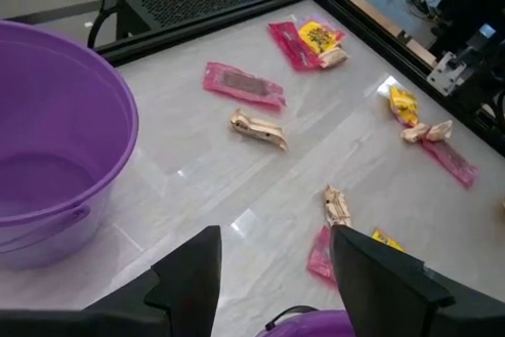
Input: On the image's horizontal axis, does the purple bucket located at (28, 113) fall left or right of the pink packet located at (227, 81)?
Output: left
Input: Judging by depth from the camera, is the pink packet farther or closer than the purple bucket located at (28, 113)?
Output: farther
